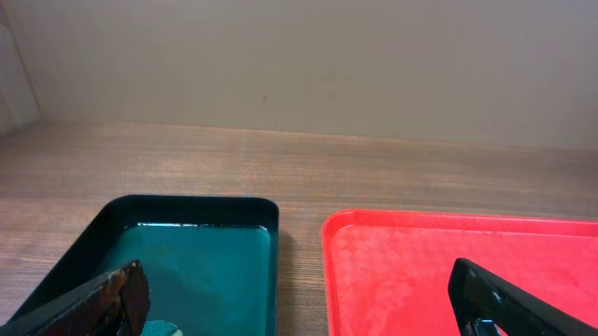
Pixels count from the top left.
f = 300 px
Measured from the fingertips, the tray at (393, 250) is 27.8 centimeters away.
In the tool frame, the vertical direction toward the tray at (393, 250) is down.
